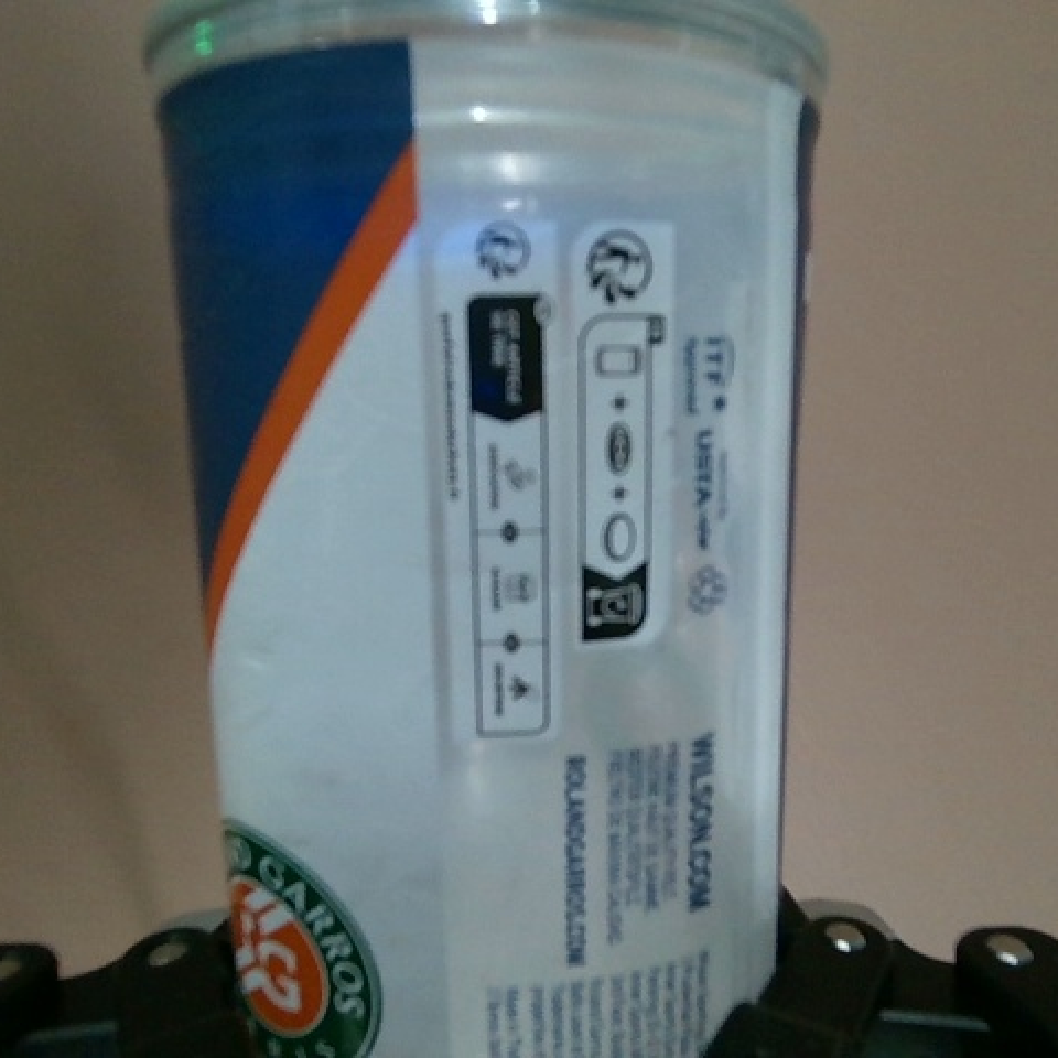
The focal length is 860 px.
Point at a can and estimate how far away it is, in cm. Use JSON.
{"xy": [492, 236], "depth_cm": 8.0}
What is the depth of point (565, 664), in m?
0.088
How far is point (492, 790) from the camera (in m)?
0.089
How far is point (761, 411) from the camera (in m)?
0.093
